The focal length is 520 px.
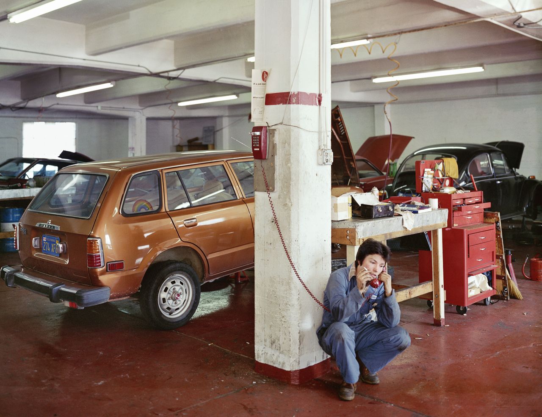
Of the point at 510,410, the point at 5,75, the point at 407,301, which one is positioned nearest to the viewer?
the point at 510,410

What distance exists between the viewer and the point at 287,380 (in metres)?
3.87

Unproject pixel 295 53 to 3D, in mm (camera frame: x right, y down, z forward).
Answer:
(177, -1126, 3775)

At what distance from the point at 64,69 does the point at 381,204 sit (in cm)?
1234

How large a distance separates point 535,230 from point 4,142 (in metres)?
17.4

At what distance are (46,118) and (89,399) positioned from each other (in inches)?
727

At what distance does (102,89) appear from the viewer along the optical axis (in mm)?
17031

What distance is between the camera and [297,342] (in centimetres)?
383

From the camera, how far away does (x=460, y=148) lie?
33.0ft

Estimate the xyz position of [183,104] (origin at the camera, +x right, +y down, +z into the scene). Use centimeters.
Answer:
(-319, -378, 1889)

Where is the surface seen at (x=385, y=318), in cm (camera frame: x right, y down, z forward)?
(83, 80, 378)

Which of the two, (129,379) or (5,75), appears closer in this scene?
(129,379)

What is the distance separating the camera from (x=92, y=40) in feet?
34.3

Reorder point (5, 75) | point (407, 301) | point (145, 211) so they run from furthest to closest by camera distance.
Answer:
point (5, 75) > point (407, 301) > point (145, 211)

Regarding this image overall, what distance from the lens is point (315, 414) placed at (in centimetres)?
339

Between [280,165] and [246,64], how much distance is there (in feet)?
34.5

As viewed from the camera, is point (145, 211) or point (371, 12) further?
point (371, 12)

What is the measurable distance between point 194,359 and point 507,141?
10.3m

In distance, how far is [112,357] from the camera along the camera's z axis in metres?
4.47

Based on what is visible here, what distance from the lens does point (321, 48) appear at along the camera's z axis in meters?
3.92

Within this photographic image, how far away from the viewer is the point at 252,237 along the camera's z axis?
19.2ft

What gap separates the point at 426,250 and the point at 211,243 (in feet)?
7.59

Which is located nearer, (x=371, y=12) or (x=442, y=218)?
(x=442, y=218)
